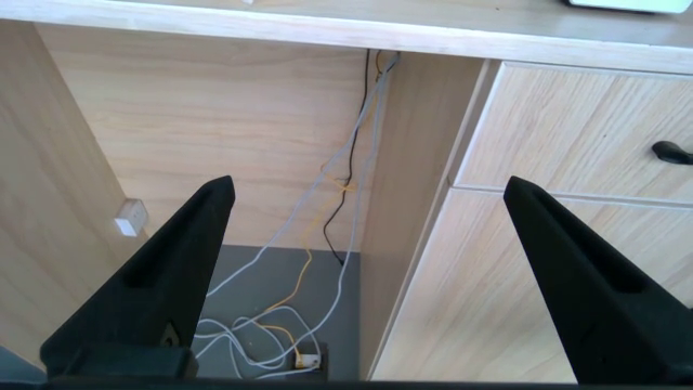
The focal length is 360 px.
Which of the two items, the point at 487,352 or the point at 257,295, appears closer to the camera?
the point at 487,352

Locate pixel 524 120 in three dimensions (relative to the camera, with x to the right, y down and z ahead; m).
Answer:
(0.139, -0.063, 0.288)

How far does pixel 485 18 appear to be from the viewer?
256 mm

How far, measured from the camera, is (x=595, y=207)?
1.179 ft

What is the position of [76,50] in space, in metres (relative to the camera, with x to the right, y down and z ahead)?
(-0.593, -0.327, 0.800)

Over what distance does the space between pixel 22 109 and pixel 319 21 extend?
0.835 metres

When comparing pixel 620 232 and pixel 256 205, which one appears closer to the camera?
pixel 620 232

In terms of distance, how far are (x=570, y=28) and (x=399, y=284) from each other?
37.7 cm

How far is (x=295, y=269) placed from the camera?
1210mm

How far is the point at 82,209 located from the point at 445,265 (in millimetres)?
935

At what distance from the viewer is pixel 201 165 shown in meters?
1.018

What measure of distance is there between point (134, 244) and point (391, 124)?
3.062 ft

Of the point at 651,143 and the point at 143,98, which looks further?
the point at 143,98

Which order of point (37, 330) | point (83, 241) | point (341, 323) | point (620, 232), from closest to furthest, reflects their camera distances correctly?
point (620, 232) → point (37, 330) → point (83, 241) → point (341, 323)

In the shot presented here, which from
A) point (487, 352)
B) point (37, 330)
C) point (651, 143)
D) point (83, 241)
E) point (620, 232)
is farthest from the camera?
point (83, 241)

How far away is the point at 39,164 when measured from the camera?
2.619ft

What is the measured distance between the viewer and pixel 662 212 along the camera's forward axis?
0.363 metres

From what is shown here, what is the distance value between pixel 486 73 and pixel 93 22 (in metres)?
0.273

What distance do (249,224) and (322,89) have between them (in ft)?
1.808

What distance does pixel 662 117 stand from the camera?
284mm

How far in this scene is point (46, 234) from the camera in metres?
0.827

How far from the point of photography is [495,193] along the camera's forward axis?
34.8cm

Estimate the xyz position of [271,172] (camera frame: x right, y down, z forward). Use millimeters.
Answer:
(-214, -77, 1027)
